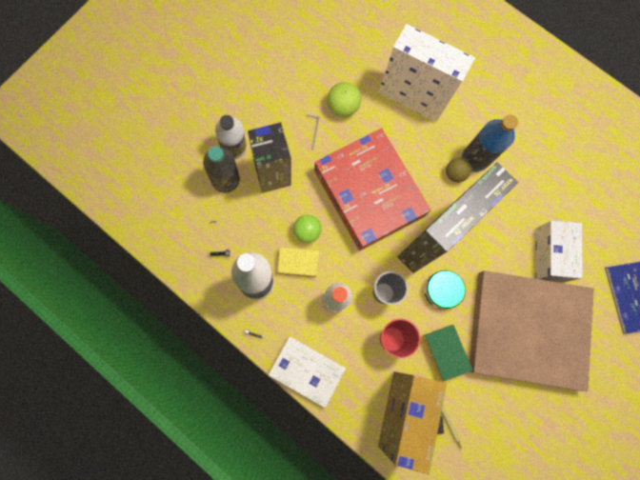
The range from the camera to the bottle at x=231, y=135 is 3.9 feet.
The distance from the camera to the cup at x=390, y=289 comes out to 4.1 feet.
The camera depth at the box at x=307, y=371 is 3.9 feet.
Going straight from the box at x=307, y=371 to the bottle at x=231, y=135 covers 1.7 feet.
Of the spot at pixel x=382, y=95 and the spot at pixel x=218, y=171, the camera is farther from the spot at pixel x=382, y=95.
